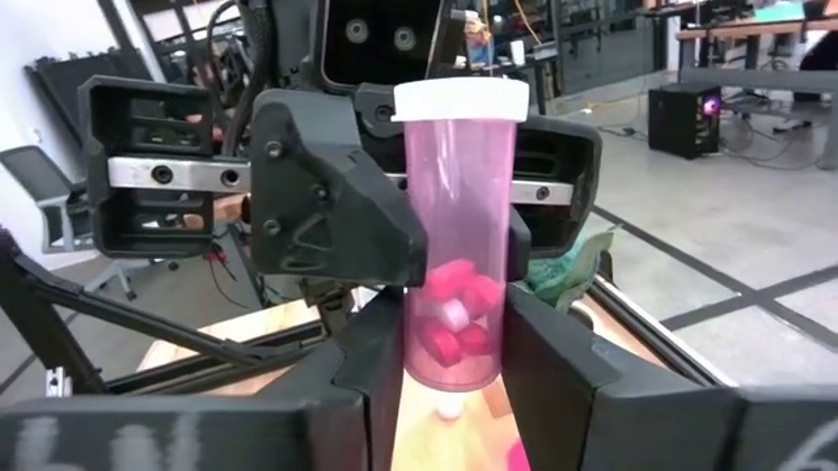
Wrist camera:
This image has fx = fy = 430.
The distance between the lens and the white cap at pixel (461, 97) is 77 mm.
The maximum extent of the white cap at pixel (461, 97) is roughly 25 mm.
